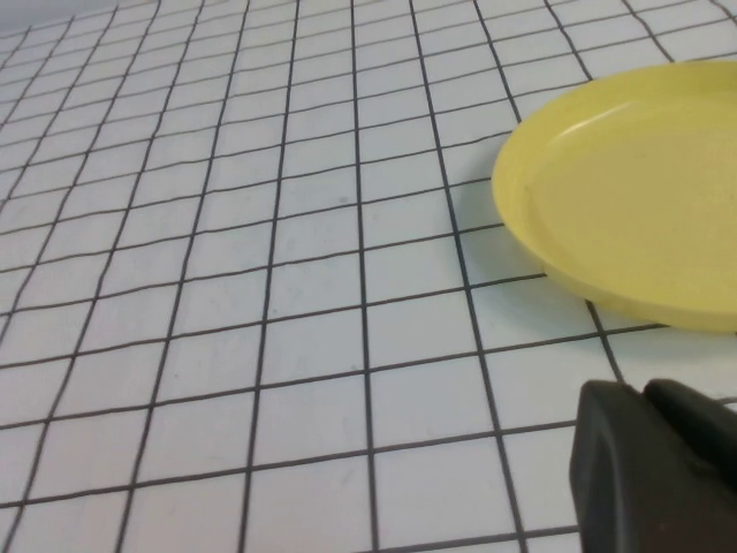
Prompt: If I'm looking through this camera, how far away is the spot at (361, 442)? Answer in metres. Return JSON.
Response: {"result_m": 0.268}

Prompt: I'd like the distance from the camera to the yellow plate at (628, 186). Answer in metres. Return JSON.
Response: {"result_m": 0.342}

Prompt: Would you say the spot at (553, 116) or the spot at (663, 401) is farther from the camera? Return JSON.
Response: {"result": "spot at (553, 116)"}

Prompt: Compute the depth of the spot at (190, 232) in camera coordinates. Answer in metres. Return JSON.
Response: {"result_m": 0.398}

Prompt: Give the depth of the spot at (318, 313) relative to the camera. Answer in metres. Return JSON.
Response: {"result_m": 0.326}

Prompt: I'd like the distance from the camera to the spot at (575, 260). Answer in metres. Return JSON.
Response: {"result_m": 0.312}

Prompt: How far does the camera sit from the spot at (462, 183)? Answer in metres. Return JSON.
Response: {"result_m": 0.376}

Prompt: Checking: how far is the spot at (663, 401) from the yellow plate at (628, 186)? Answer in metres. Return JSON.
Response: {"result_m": 0.262}

